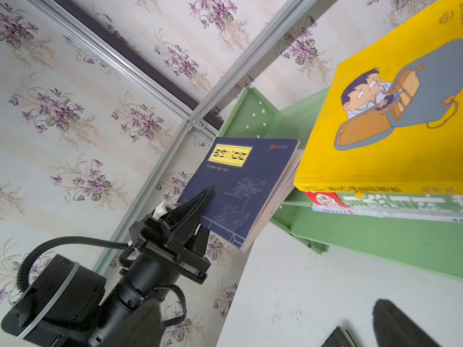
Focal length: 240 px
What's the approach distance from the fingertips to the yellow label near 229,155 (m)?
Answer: Roughly 0.266 metres
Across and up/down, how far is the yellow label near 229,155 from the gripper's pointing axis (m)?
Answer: Left by 0.053 metres, down by 0.043 metres
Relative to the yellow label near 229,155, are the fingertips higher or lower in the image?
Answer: Lower
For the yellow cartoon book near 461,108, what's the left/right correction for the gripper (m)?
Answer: Right by 0.112 metres
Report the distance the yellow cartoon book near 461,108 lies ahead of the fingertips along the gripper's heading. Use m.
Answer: Roughly 0.075 metres
